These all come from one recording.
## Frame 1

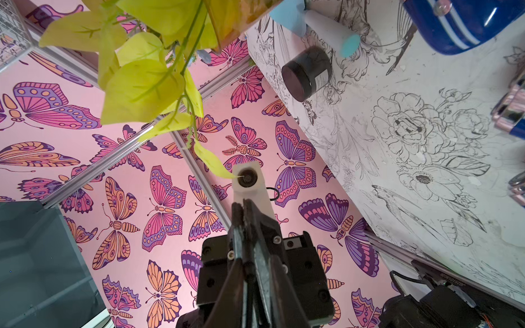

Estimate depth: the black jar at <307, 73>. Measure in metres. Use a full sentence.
The distance from the camera to the black jar at <307, 73> is 0.314 m.
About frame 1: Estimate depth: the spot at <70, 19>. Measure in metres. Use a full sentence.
The distance between the camera and the spot at <70, 19> comes out to 0.166 m.
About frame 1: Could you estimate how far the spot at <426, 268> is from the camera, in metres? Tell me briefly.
The depth of the spot at <426, 268> is 0.421 m.
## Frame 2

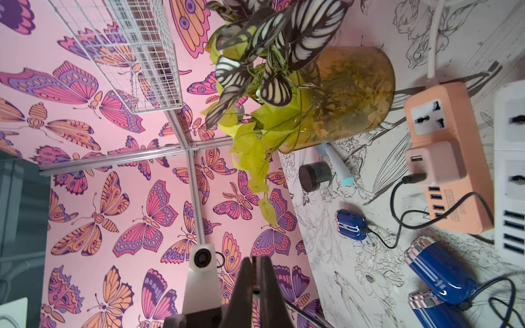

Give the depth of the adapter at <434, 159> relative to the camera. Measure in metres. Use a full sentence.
The distance between the lens and the adapter at <434, 159> is 0.200 m.
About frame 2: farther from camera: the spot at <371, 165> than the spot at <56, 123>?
No
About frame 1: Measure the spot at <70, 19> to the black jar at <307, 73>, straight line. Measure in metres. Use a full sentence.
Going straight from the spot at <70, 19> to the black jar at <307, 73> covers 0.293 m.
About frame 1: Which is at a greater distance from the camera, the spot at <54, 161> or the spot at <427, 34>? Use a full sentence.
As for the spot at <54, 161> and the spot at <427, 34>, the farther away is the spot at <54, 161>.
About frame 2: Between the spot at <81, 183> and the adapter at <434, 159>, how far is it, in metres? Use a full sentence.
The adapter at <434, 159> and the spot at <81, 183> sit about 1.074 m from each other.
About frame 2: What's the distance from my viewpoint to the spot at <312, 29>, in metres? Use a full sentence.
In camera coordinates, the spot at <312, 29> has a depth of 0.186 m.
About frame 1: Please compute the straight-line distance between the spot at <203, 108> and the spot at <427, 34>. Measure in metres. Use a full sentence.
The spot at <203, 108> and the spot at <427, 34> sit about 0.712 m from each other.
